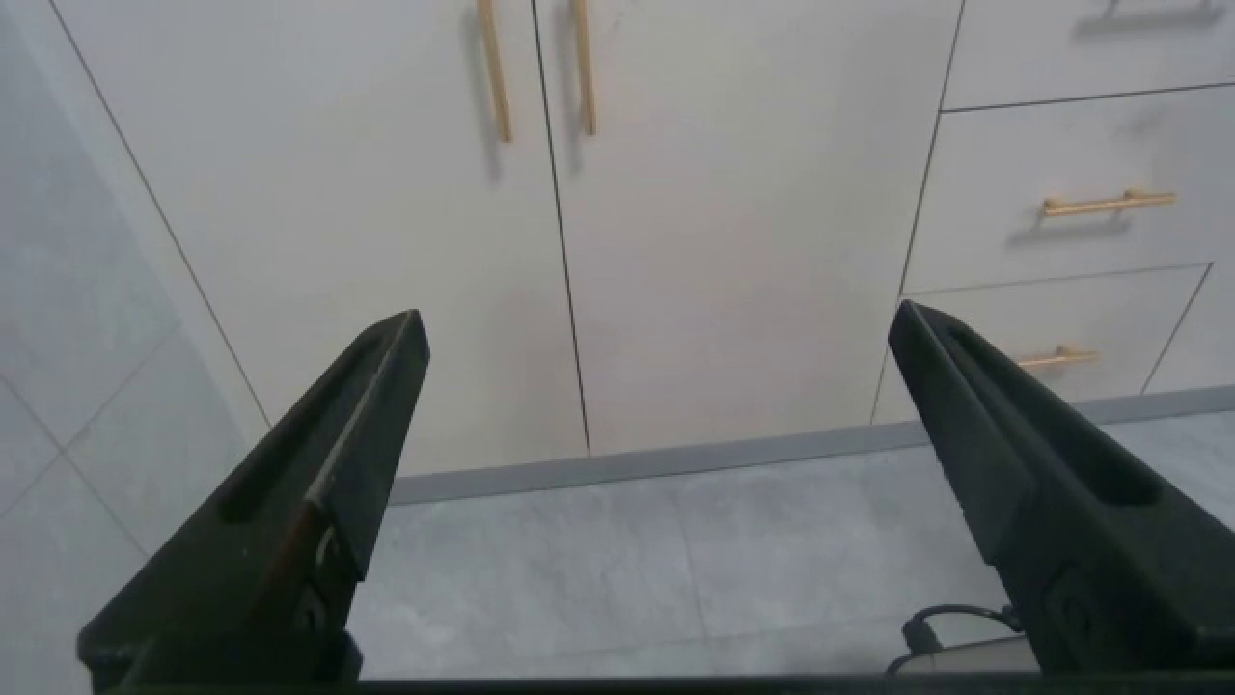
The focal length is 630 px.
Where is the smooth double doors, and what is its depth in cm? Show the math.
Pixel: (734, 230)
Endpoints: (176, 237), (907, 237)
Span in the image = 907 − 176 = 731 px
Real span ≈ 81.2 cm
Depth = focal length × real span ÷ span in the image = 630 × 81.2 ÷ 731 = 70.0 cm
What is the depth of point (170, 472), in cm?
65.8
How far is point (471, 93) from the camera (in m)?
0.60
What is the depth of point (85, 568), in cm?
53.8
